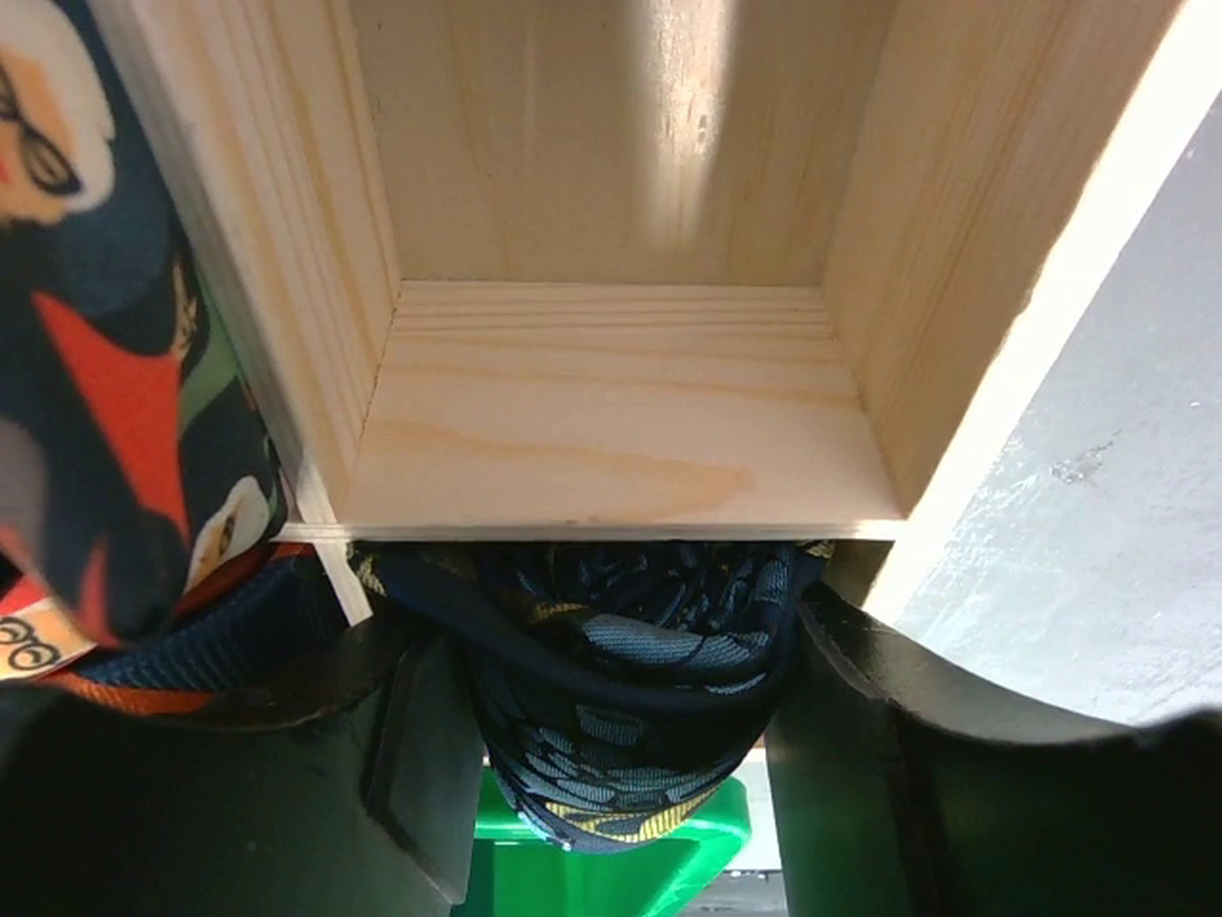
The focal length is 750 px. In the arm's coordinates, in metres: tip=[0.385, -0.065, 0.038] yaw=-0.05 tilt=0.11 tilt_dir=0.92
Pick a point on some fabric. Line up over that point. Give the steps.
Fabric: at (138, 463)
Where the gripper would land: (625, 555)
Offset right in the image ≈ -0.042 m
Offset up in the image ≈ 0.076 m
Image right, in the arm's axes = (cos(yaw), sin(yaw)) = (cos(-0.05), sin(-0.05)) = (0.999, -0.050)
Image up, in the arm's axes = (-sin(yaw), cos(yaw)) = (0.050, 0.999)
Move = offset right × image right + offset up × image up = -0.042 × (0.999, -0.050) + 0.076 × (0.050, 0.999) = (-0.038, 0.078) m
Goal = tip + move = (0.385, -0.065) + (-0.038, 0.078) = (0.347, 0.013) m
Length of the move = √((-0.038)² + 0.078²) = 0.087 m
Lined up before the move (within 0.02 m)? 0.087 ≥ 0.02, so no
